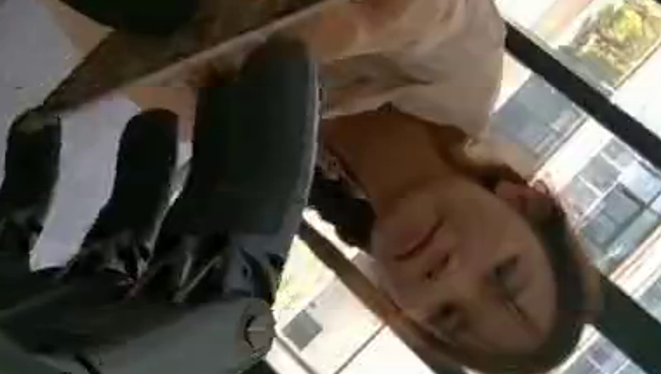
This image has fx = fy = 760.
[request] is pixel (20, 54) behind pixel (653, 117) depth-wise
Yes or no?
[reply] No
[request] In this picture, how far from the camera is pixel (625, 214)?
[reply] 11.3 ft
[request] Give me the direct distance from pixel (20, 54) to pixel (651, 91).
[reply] 9.2 ft
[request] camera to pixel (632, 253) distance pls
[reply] 11.1 ft
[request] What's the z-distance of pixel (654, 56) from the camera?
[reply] 11.9 ft
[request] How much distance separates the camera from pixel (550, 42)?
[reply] 12.2 ft
